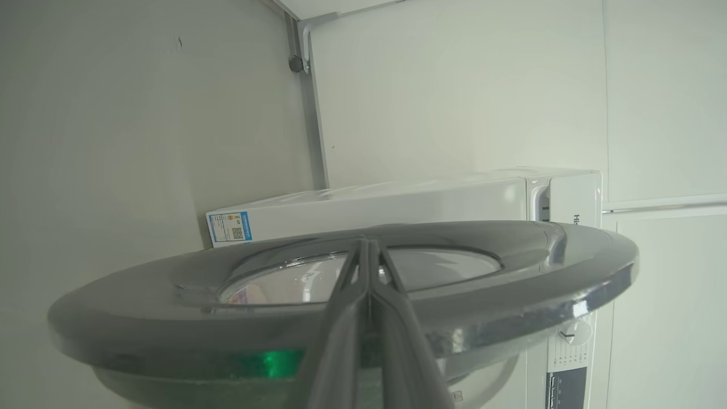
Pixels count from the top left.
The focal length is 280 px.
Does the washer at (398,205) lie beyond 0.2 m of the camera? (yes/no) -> Yes.
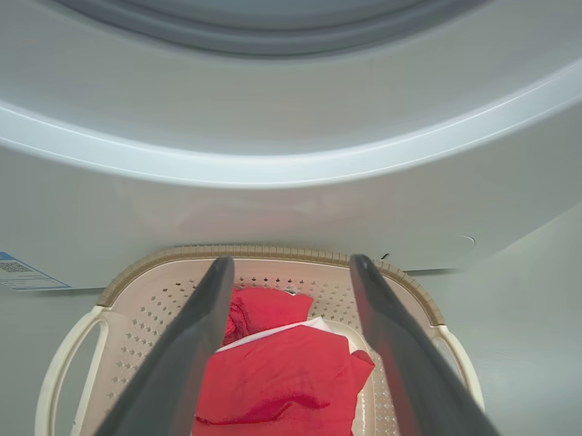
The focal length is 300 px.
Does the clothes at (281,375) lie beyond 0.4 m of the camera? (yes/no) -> No.
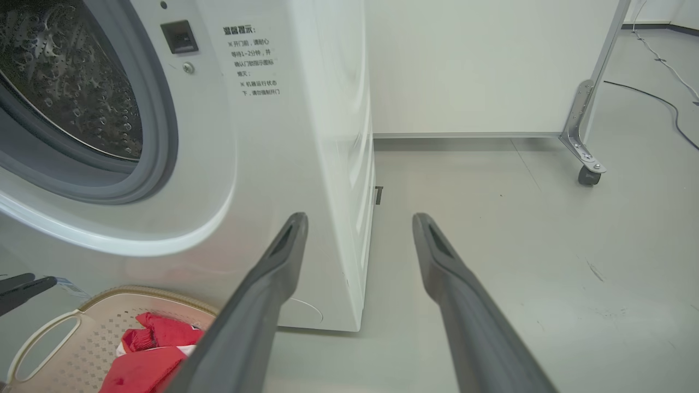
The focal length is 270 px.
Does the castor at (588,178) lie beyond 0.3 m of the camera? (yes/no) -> Yes.
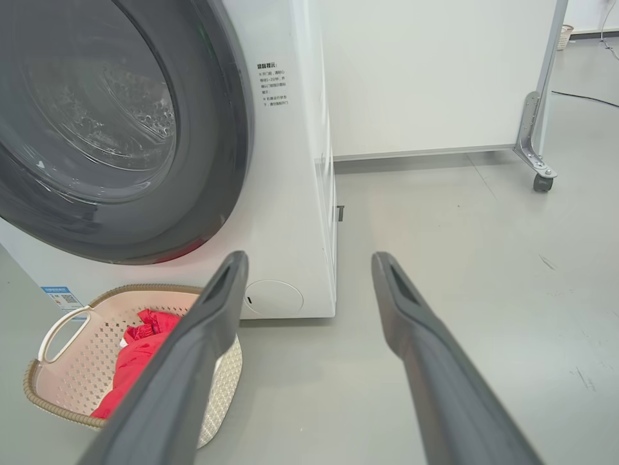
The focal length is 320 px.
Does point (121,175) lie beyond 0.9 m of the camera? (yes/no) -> No.
